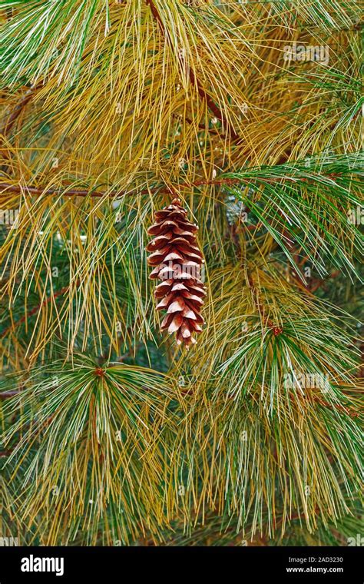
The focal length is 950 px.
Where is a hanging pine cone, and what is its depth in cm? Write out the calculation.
Pixel: (177, 271)
Endpoints: (173, 200), (186, 346)
Size in pixels = √((186 - 173)² + (346 - 200)²) = 147 px
Actual size ≈ 13.5 cm
Depth = focal length · actual size / size in pixels = 950 · 13.5 / 147 = 87.2 cm
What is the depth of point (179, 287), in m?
0.86
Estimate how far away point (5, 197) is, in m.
0.95
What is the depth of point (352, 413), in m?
0.94
